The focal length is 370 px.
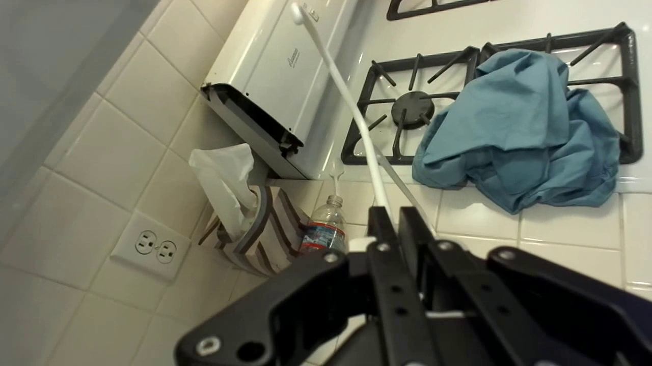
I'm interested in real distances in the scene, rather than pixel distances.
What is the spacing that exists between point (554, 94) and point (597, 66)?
15.3 cm

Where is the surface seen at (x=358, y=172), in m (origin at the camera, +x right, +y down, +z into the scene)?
(0.057, -0.024, 0.689)

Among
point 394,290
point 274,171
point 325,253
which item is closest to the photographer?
point 394,290

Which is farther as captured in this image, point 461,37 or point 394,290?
point 461,37

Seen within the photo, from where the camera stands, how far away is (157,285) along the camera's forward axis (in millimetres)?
558

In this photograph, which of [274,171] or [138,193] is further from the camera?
[274,171]

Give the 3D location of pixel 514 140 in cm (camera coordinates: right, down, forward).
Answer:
(25.3, -6.1, 50.9)

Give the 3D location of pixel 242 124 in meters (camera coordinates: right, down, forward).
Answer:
(-0.140, -0.100, 0.611)

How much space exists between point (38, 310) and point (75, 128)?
0.216 m

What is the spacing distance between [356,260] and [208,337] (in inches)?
2.24

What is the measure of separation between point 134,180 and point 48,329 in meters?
0.202

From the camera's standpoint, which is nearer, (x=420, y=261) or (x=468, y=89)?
(x=420, y=261)

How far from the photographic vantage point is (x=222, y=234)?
0.554m

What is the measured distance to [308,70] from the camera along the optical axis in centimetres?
64.9

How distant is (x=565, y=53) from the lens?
2.093 ft

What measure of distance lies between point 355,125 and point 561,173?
0.373 m

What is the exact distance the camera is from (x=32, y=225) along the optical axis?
0.420 metres

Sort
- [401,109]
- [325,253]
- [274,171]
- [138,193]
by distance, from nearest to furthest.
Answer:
[325,253] < [138,193] < [401,109] < [274,171]

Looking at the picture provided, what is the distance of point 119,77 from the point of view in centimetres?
49.7

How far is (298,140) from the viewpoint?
24.58 inches

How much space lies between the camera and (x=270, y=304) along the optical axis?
0.320 ft

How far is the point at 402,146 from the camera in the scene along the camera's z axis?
68.7 cm

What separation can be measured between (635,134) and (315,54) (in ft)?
1.629
